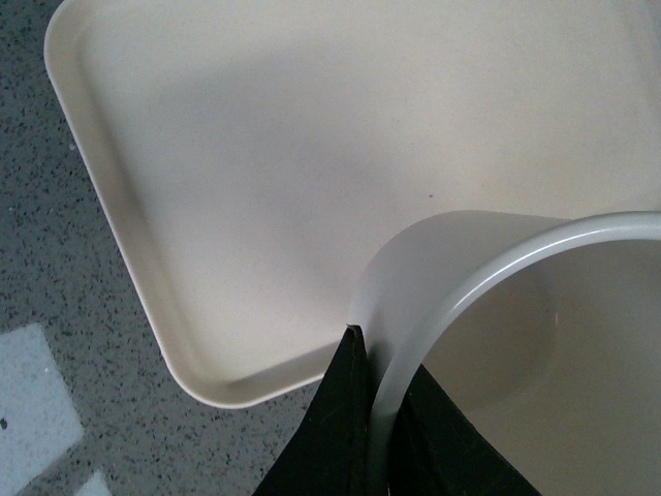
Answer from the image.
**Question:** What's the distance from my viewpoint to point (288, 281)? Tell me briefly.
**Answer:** Point (288, 281) has a depth from the camera of 8.4 in.

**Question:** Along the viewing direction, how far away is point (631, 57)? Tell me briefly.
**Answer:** In this image, the depth of point (631, 57) is roughly 8.8 in.

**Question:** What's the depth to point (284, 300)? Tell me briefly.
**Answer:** From the lens, point (284, 300) is about 8.4 in away.

